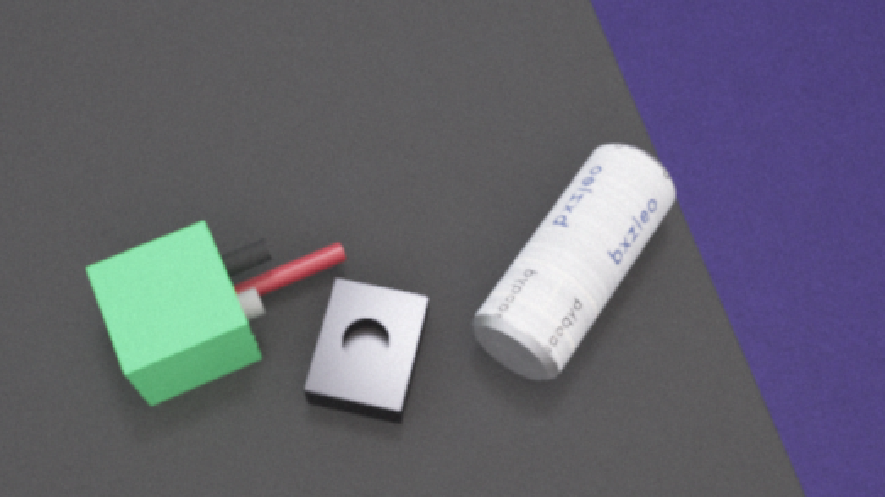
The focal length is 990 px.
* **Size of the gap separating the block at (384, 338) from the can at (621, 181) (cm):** 2.6
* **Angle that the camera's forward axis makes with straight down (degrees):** 26
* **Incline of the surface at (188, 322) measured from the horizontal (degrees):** 0
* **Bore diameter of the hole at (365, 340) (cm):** 2.6
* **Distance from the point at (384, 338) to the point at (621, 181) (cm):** 15.4
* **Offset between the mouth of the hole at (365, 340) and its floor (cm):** 1.4
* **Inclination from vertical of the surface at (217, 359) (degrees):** 0
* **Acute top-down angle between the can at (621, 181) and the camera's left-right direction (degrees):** 56
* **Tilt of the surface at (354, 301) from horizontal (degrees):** 0
